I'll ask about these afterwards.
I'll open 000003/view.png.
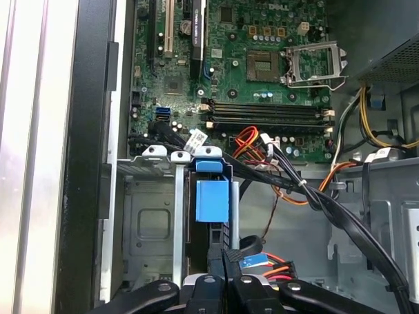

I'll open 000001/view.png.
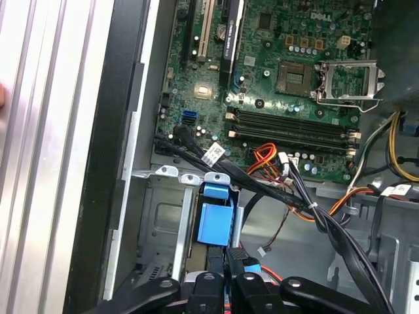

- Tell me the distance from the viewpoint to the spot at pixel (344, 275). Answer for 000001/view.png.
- 0.268 m
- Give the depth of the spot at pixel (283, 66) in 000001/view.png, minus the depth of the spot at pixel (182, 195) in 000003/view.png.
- 0.142 m
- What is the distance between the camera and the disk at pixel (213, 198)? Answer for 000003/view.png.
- 0.174 m
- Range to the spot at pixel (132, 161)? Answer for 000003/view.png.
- 0.174 m
